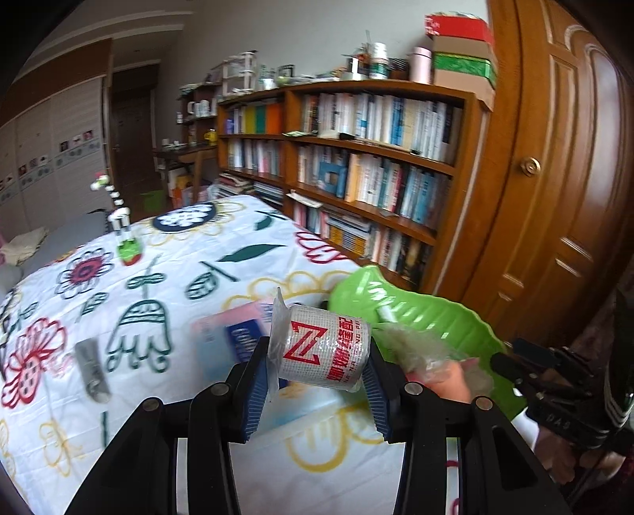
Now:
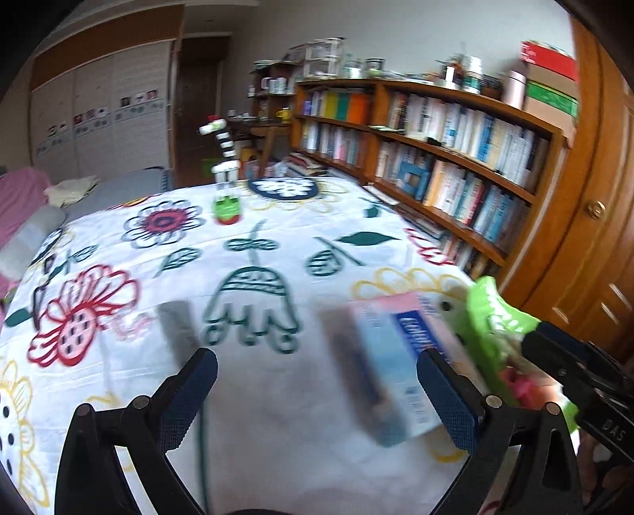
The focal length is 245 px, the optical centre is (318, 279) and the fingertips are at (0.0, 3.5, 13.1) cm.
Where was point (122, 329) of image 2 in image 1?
[55, 368]
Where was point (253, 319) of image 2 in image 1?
[139, 346]
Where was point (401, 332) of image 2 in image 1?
[231, 343]
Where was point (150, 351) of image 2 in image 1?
[74, 382]
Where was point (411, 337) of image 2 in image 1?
[241, 347]
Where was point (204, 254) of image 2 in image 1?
[110, 295]
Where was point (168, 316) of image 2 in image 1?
[80, 353]
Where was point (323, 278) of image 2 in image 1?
[199, 300]
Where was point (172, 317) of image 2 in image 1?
[82, 353]
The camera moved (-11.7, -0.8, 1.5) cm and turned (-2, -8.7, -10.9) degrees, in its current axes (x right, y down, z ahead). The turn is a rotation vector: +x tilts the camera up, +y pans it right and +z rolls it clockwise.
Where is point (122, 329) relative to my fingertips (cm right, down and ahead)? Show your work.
In image 1: (55, 368)
Lens distortion: too large to triangulate
Depth by eye ≈ 19.1 cm
Right of the camera ≈ -20.6 cm
Down from the camera ≈ 5.2 cm
From the fingertips = (right, down, depth) − fingertips = (-20.6, 5.2, 19.1) − (0.0, 3.5, 13.1) = (-20.6, 1.7, 6.0) cm
Between the fingers? no
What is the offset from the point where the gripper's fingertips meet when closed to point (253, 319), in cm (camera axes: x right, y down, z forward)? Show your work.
In image 1: (139, 346)
Lens distortion: too large to triangulate
Depth by eye ≈ 23.5 cm
Right of the camera ≈ -6.5 cm
Down from the camera ≈ 4.0 cm
From the fingertips = (right, down, depth) − fingertips = (-6.5, 4.0, 23.5) − (0.0, 3.5, 13.1) = (-6.5, 0.5, 10.4) cm
Between the fingers? no
